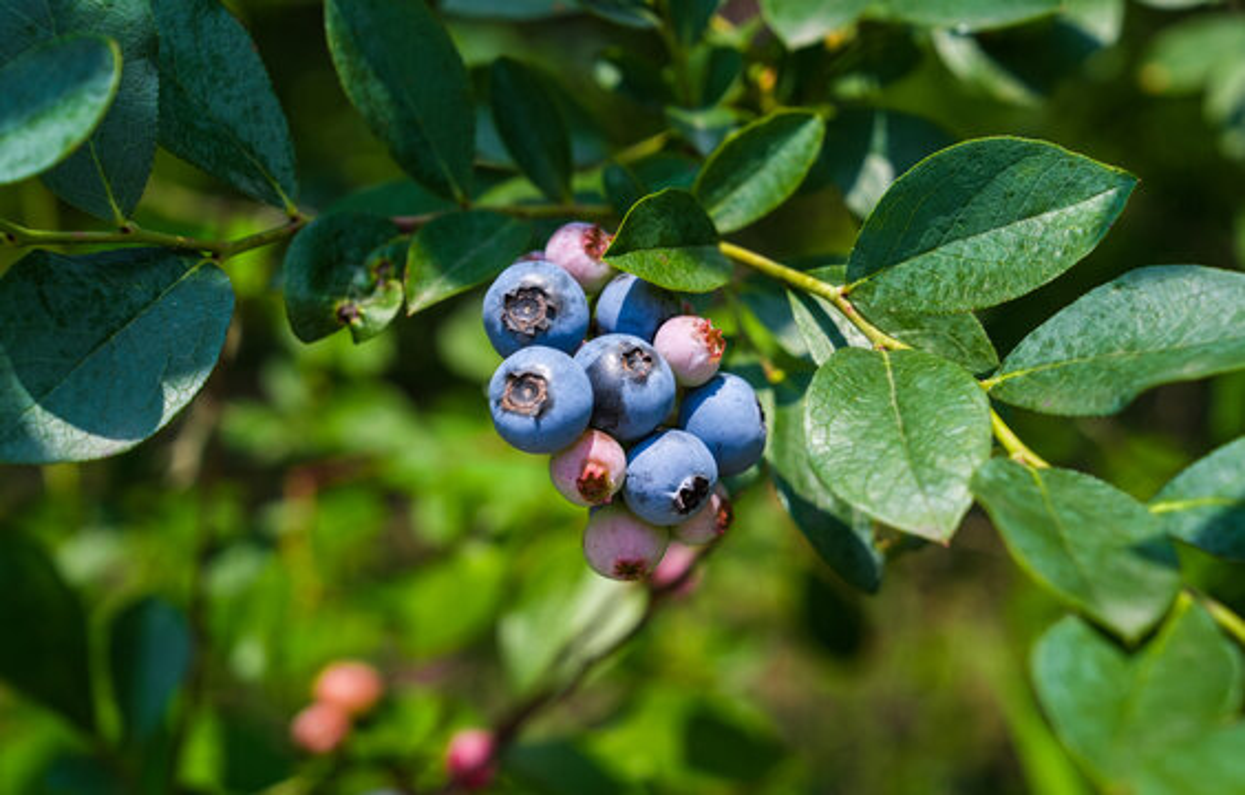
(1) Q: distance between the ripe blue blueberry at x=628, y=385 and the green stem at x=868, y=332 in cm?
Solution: Around 3.9 centimeters.
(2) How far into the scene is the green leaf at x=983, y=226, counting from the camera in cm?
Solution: Around 19.8 centimeters.
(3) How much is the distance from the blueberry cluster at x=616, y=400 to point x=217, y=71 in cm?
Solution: Around 8.1 centimeters.
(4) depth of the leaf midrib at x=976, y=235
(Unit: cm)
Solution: Around 19.8 centimeters.
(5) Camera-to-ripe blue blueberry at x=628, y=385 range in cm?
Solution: Around 18.9 centimeters.
